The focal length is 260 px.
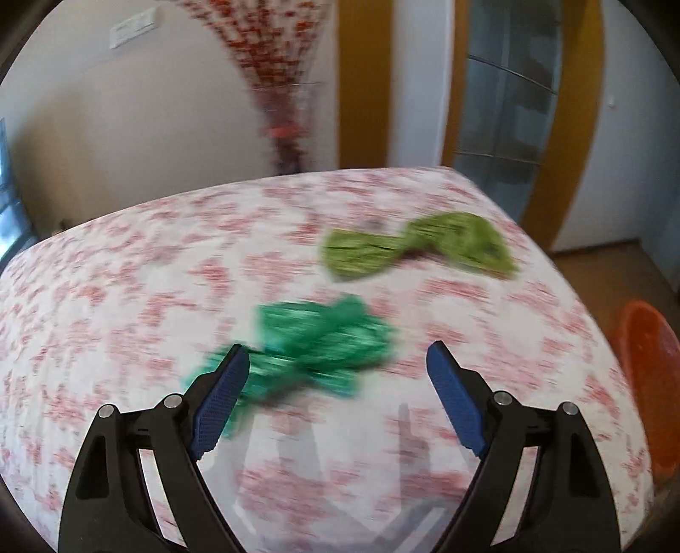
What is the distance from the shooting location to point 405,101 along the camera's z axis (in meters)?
0.66

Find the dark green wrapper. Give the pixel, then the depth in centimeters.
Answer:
(314, 344), 15.2 centimeters

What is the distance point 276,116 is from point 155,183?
0.60 metres

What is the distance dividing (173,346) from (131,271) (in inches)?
5.30

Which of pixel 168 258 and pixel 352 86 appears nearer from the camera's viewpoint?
pixel 168 258

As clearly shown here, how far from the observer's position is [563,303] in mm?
192

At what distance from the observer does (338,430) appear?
0.13 meters

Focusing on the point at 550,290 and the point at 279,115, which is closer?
the point at 550,290

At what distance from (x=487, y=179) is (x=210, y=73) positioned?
141.3cm

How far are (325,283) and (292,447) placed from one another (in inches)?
5.06

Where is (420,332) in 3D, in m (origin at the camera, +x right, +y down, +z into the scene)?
(0.058, 0.040, 0.178)

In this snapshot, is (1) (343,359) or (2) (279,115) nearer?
(1) (343,359)

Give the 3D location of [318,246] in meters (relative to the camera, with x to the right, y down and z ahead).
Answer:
(-0.019, -0.029, 0.248)

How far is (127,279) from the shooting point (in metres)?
0.21

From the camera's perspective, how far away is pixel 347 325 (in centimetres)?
16.4

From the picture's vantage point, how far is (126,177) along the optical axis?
0.63 m

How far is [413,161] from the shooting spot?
816mm

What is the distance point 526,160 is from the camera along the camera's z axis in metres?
1.16

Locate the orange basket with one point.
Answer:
[650,374]
